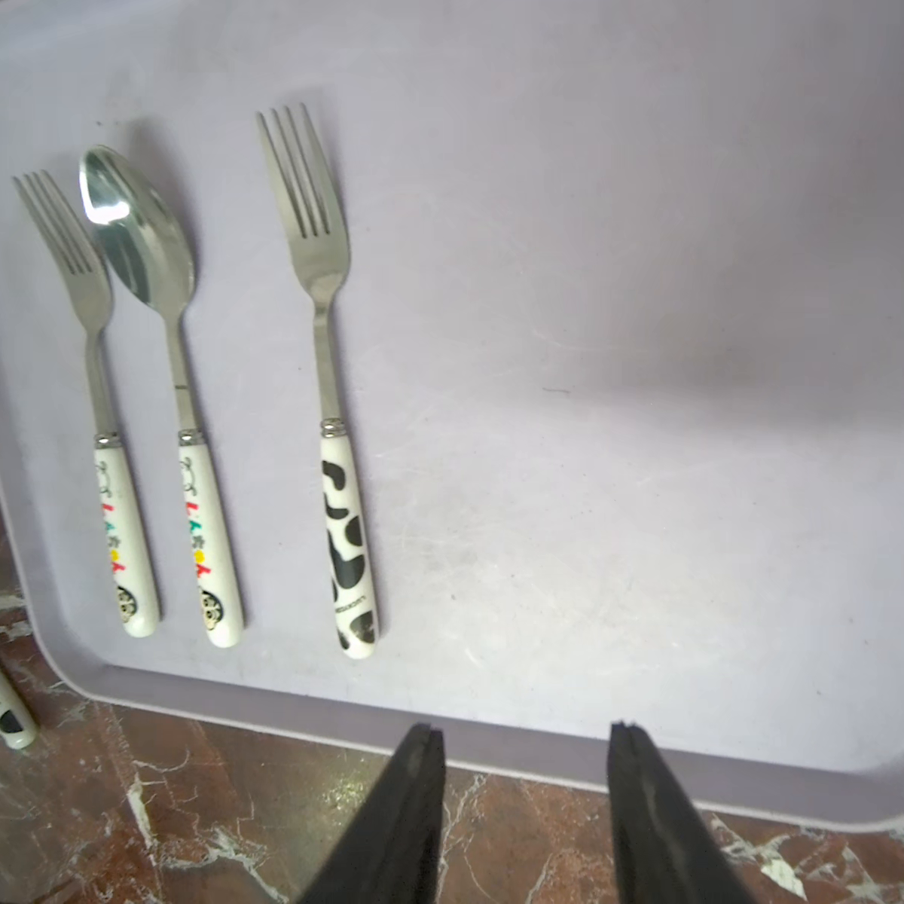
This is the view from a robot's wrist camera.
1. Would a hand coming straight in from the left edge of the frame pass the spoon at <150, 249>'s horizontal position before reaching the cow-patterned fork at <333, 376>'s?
Yes.
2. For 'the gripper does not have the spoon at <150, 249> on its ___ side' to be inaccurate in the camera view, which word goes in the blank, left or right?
Left.
